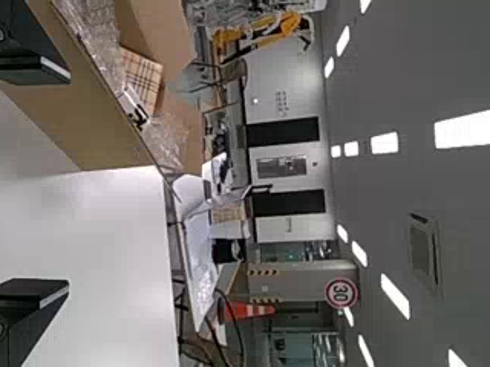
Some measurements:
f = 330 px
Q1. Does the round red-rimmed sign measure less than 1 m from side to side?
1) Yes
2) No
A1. 1) Yes

